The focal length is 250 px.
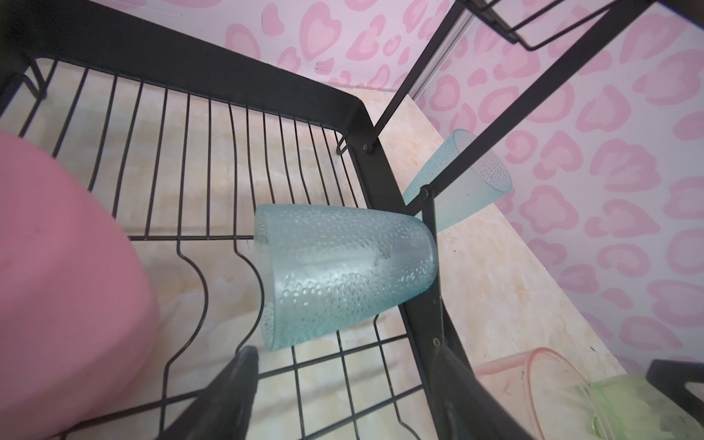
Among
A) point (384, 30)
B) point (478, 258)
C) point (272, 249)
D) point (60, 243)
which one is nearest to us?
point (60, 243)

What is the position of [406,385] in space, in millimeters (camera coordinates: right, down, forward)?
(55, 132, 211)

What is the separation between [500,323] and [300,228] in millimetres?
314

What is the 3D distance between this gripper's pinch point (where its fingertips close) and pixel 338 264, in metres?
0.05

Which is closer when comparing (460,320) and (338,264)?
(338,264)

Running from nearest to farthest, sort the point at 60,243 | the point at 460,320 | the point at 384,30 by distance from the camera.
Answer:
the point at 60,243 → the point at 460,320 → the point at 384,30

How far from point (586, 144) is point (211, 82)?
0.57 meters

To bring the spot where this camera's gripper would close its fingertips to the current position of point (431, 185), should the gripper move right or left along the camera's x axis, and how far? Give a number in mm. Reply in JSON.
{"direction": "right", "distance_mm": 71}

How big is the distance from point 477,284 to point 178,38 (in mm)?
413

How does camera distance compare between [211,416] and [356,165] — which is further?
[356,165]

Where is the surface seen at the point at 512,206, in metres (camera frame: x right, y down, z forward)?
(0.357, -0.026, 0.517)

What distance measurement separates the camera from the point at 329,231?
0.442 feet

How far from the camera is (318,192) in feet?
0.90

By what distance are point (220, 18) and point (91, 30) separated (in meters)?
0.14

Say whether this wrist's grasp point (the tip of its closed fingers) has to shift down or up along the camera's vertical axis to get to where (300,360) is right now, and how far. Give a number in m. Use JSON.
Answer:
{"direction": "down", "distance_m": 0.047}

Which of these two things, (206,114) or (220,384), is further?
(206,114)

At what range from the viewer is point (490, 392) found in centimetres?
17.5

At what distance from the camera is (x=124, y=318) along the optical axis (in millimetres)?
92

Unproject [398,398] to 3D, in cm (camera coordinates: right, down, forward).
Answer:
(4.5, 13.4, 19.8)

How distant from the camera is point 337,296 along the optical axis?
0.13m

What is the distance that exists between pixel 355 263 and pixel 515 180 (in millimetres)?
516

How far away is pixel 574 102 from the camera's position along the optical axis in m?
0.42

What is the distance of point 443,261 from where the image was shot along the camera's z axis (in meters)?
0.32

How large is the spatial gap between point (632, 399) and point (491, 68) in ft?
1.69

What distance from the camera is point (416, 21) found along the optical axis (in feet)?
1.49

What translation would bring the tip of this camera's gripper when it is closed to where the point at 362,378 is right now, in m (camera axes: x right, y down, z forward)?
(0.017, 0.068, 0.103)

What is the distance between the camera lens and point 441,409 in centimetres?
8.6
